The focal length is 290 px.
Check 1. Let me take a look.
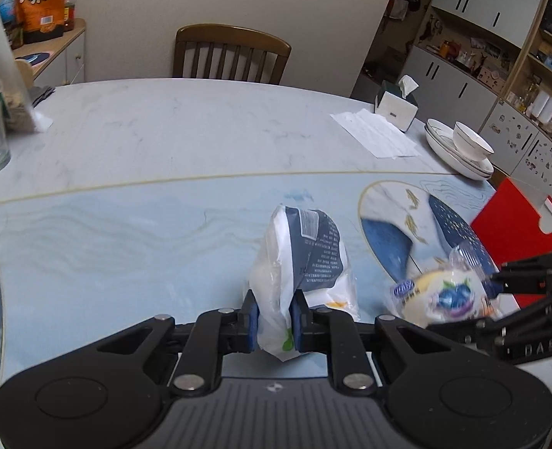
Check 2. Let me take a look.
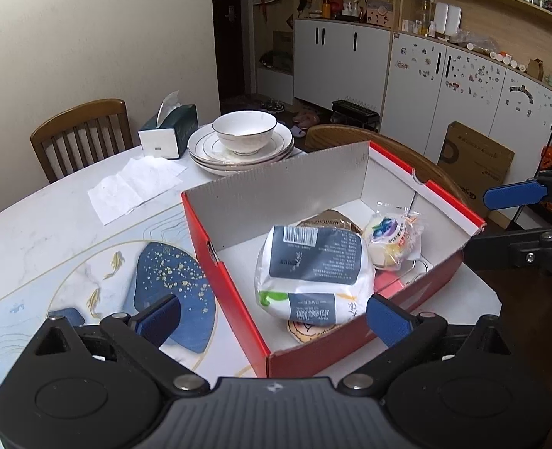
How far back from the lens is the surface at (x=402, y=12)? 144.6cm
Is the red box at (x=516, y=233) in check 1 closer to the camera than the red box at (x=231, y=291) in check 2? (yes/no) no
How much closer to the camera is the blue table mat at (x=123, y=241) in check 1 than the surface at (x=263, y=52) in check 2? 248.5cm
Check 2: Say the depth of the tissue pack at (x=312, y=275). 26.9cm
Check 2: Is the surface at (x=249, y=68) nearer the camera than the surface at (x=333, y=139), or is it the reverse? the surface at (x=333, y=139)
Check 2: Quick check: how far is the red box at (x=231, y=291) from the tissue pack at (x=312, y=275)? 8.9cm
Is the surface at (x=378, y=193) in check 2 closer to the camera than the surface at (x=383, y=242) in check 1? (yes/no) no
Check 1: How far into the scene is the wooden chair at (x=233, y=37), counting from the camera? 94.7cm
